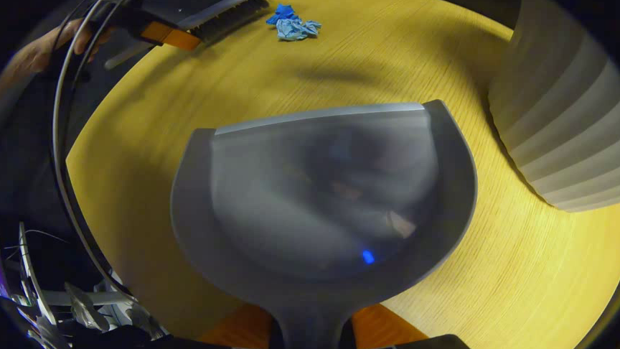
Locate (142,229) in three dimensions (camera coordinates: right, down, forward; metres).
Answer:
(-0.177, 0.061, 0.187)

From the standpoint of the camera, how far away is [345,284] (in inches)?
4.69

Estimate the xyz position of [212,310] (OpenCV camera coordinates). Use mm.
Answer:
(-82, 127, 147)

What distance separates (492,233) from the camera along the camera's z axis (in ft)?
0.418

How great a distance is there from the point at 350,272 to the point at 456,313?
9.7cm

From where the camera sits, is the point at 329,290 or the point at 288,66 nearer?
the point at 329,290

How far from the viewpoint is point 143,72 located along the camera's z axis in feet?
1.003

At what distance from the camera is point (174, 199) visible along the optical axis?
0.135 metres

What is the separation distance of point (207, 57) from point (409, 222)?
0.327 meters

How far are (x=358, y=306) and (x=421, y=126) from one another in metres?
0.144

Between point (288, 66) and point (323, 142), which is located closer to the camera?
point (323, 142)

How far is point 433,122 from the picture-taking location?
0.152 m

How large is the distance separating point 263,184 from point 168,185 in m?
0.112

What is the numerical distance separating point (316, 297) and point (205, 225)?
9.3 centimetres

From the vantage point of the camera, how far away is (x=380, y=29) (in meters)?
0.218

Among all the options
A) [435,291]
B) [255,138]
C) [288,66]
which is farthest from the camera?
[288,66]

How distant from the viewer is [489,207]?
0.442 ft

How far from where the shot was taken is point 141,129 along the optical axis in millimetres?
238

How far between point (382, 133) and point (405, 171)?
0.116ft

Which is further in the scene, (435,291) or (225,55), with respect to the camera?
(225,55)

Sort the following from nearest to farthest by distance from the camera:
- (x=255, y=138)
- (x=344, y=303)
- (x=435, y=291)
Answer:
(x=344, y=303) → (x=435, y=291) → (x=255, y=138)

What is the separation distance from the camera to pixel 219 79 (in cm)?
23.1

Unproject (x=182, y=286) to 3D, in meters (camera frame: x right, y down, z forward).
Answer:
(-0.115, 0.111, 0.159)
